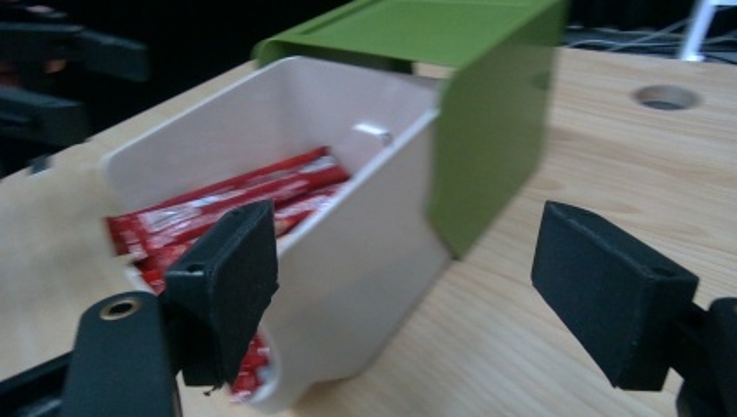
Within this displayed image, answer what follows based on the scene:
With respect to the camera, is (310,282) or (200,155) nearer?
(310,282)

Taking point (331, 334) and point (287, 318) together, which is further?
point (331, 334)

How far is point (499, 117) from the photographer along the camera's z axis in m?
0.207

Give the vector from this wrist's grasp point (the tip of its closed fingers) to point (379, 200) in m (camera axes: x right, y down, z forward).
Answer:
(-0.004, -0.010, 0.046)

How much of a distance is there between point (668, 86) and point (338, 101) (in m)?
0.333

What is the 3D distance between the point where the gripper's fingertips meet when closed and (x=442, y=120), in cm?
7.1

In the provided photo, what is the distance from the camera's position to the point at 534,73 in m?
0.222

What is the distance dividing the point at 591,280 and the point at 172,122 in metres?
0.212

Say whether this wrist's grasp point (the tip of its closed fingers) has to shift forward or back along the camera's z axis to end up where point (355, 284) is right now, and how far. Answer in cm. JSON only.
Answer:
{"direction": "forward", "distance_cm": 5.6}

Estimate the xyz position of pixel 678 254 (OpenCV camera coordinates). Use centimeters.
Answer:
(18.3, 2.7, 22.1)

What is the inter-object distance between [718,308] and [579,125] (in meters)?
0.315

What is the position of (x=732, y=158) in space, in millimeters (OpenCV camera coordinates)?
(264, -36, 272)

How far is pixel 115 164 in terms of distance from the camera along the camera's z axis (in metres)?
0.196

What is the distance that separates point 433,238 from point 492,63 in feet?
0.311

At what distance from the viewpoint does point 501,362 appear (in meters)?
0.193

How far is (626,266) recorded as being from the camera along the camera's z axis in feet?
0.226

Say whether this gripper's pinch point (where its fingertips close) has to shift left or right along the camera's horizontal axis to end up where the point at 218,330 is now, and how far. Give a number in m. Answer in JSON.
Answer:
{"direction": "left", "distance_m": 0.035}

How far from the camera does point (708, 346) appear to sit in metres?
0.059

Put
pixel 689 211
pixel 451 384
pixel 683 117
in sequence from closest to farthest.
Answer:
pixel 451 384 < pixel 689 211 < pixel 683 117

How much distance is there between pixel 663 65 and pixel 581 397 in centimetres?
38.2

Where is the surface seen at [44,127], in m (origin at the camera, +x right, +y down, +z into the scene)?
(-0.159, -0.040, 0.185)

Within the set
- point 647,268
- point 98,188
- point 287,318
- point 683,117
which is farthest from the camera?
point 98,188

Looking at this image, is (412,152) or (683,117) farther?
(683,117)

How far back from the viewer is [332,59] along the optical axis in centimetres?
22.4

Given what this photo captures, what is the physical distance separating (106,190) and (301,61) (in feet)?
0.934

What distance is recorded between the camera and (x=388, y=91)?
20.7cm

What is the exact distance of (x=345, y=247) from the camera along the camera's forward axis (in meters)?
0.153
